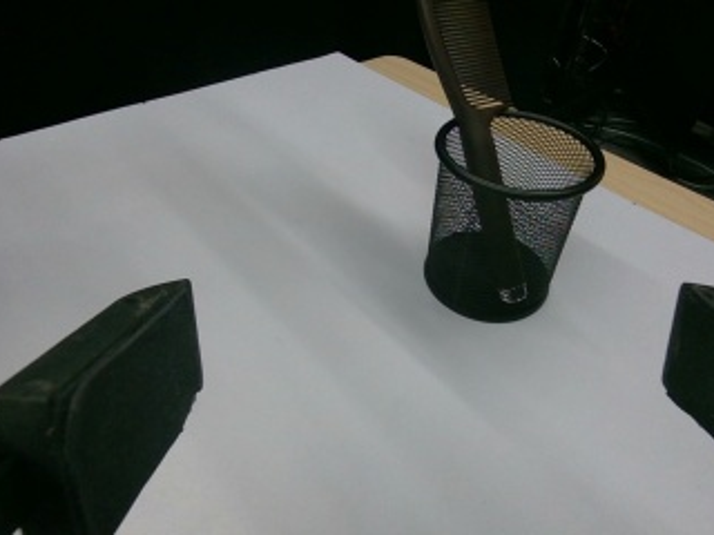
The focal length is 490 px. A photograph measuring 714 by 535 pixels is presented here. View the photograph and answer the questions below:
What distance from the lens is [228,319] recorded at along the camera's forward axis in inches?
11.54

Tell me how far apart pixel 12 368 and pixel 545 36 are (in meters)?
1.589

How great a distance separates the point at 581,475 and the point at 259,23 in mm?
881

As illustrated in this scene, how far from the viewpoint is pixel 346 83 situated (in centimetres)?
54.2

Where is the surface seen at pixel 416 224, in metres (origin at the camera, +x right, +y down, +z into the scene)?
(0.045, -0.033, 0.361)

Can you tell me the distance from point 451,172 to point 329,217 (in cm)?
14.4

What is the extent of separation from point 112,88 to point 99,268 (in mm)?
488

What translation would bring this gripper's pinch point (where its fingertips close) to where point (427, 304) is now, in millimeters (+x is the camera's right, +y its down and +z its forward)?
(29, 17, 190)

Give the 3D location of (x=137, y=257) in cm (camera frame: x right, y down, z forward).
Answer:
(-14.6, -0.7, 33.3)

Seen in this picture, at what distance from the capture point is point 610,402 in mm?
250

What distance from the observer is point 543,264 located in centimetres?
26.4

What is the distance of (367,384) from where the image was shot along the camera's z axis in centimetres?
26.0

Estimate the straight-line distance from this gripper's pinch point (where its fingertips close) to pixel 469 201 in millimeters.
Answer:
143

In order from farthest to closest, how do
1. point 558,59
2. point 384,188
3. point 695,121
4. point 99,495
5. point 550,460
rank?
point 558,59
point 695,121
point 384,188
point 550,460
point 99,495

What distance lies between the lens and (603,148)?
163.0cm

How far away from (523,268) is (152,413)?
22.7cm

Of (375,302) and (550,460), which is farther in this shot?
(375,302)

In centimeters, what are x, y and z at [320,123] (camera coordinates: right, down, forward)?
(-3.5, -13.9, 47.2)

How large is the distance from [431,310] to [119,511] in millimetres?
246

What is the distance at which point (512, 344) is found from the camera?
0.279 meters

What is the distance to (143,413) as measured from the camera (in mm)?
69

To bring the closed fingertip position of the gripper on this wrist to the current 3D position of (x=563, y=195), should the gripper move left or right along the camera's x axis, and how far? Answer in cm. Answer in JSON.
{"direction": "right", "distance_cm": 8.1}

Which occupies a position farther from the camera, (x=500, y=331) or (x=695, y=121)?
(x=695, y=121)

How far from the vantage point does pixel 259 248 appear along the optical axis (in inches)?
13.37

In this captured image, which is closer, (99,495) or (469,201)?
(99,495)

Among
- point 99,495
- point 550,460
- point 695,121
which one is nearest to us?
point 99,495

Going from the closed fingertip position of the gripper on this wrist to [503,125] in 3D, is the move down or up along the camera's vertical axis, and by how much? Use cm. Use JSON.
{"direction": "up", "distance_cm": 9.1}
